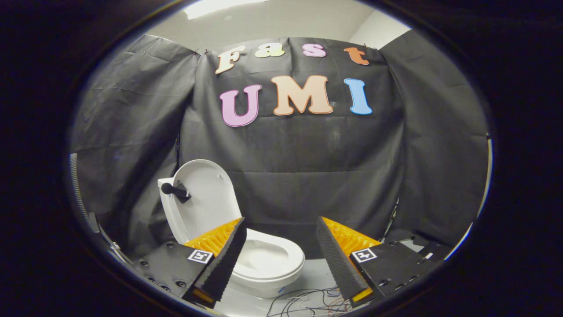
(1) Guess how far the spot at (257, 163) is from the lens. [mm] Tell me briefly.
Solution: Around 794 millimeters.
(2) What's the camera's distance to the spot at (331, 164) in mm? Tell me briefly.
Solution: It's about 748 millimeters away.
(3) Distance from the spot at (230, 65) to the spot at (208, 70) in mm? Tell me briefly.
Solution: Around 201 millimeters.
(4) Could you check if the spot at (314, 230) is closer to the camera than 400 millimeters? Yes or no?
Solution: no
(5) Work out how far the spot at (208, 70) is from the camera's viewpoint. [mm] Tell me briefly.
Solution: Maybe 757 millimeters.
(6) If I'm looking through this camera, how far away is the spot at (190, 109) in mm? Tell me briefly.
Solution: I'd say 802 millimeters.
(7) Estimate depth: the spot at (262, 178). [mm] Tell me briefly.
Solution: About 797 millimeters from the camera.
